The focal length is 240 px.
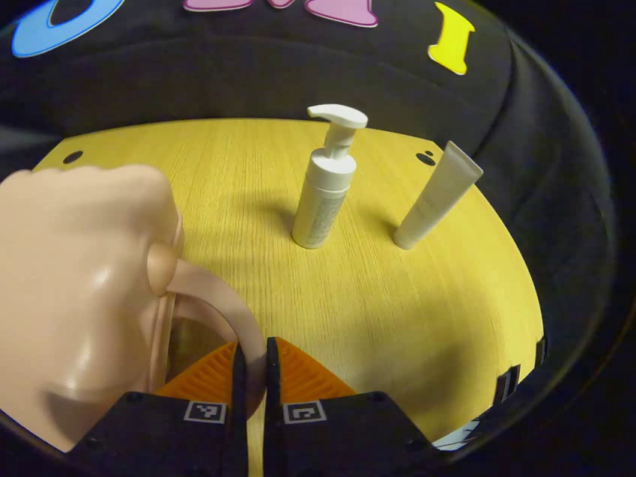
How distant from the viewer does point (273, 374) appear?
0.324 feet

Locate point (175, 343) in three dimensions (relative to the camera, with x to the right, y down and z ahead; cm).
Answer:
(-13.1, 11.9, 18.5)

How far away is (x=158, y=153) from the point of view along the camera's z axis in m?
0.349

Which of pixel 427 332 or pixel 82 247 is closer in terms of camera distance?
pixel 82 247

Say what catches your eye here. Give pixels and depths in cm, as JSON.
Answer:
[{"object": "suitcase handle", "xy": [221, 296], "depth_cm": 13.2}]

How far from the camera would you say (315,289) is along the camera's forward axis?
0.874 feet

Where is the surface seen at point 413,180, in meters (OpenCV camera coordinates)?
(0.196, -0.126, 0.449)

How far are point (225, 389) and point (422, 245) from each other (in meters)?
0.338

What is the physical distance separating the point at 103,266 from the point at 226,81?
0.456 metres

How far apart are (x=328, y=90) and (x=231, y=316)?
501 millimetres

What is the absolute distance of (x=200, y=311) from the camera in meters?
0.163

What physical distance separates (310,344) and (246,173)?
0.293 metres

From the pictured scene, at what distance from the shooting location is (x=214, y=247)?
0.879 feet

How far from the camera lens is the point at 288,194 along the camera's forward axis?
0.348m

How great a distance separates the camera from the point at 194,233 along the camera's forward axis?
27.3 centimetres

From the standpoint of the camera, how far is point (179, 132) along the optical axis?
1.308 feet

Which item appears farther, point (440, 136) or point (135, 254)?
point (440, 136)

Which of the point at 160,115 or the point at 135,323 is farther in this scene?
the point at 160,115
